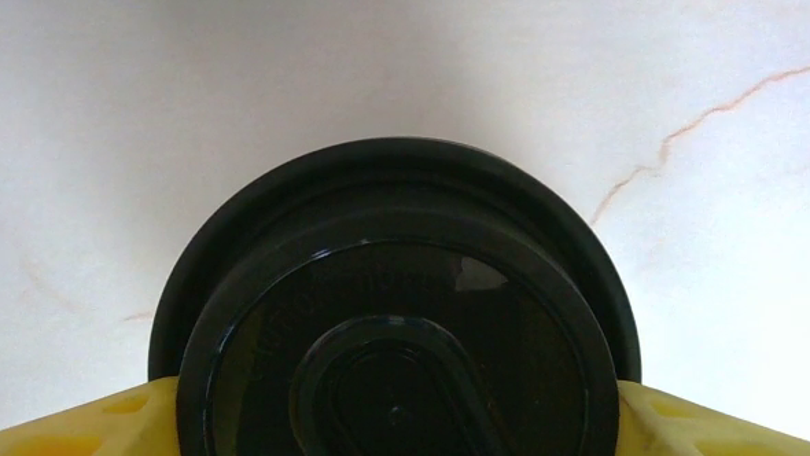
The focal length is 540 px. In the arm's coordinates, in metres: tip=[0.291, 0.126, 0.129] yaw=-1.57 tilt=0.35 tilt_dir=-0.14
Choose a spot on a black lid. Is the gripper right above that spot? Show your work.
Black lid: at (393, 326)
Where the gripper would land: (400, 409)
Offset right in the image: about -0.002 m
Offset up in the image: about 0.020 m
Image right, in the arm's axes = (cos(yaw), sin(yaw)) = (cos(-1.57), sin(-1.57)) = (0.001, -1.000)
Image up, in the arm's axes = (-sin(yaw), cos(yaw)) = (1.000, 0.001)
Move = offset right * image right + offset up * image up = -0.002 * (0.001, -1.000) + 0.020 * (1.000, 0.001) = (0.020, 0.002) m
New position = tip + move = (0.291, 0.126) + (0.020, 0.002) = (0.311, 0.128) m
Distance to move = sqrt(0.020^2 + 0.002^2) = 0.02010 m
Lined up (within 0.02 m)? 0.02010 >= 0.02, so no
